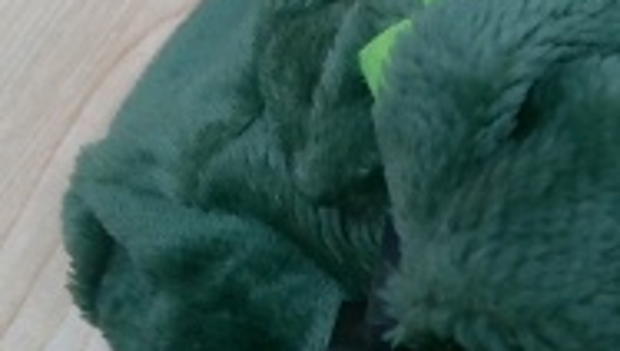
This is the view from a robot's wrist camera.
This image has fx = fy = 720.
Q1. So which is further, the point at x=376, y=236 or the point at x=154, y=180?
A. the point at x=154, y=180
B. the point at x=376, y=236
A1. A

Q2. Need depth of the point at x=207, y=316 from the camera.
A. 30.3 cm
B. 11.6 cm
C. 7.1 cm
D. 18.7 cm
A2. B

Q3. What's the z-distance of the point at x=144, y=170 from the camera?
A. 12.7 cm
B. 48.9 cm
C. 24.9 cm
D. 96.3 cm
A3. A

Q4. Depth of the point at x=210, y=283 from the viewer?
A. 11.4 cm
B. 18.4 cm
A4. A

